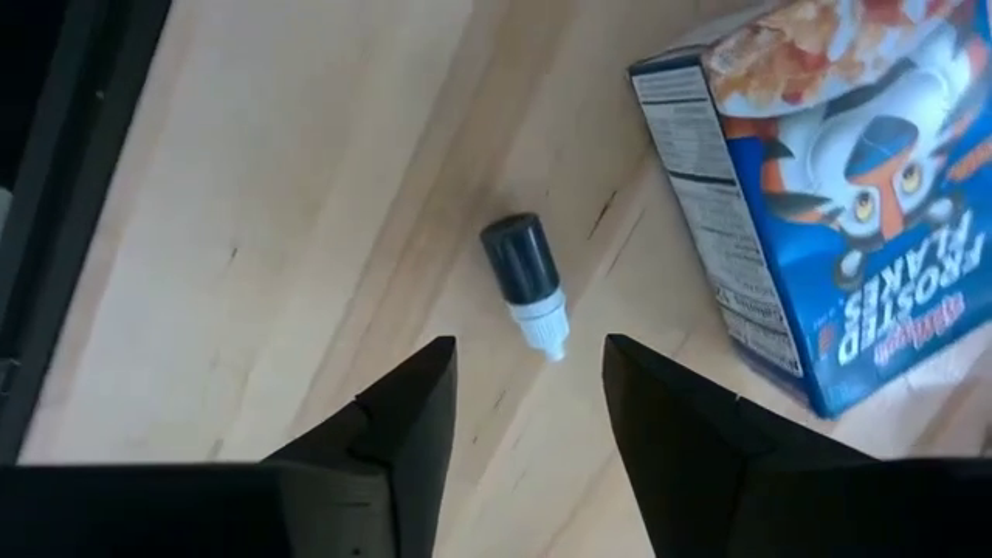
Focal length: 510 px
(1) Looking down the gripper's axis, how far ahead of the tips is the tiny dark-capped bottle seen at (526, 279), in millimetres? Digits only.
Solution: 44
